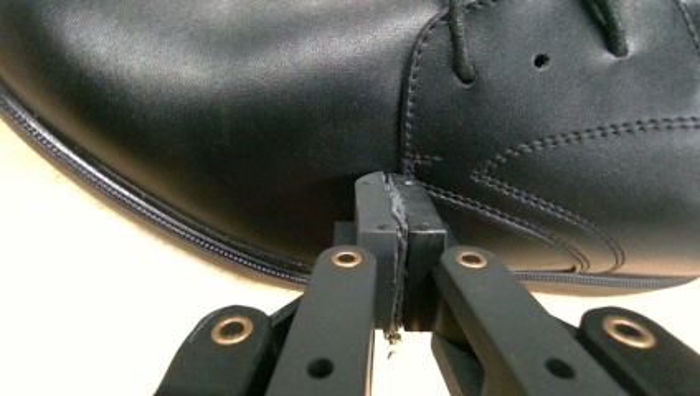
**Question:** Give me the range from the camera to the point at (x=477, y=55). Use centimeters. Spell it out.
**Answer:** Nine centimetres.

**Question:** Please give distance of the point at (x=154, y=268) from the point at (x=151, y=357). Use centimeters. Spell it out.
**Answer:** Three centimetres.

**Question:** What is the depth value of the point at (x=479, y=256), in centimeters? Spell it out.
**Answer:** Seven centimetres.

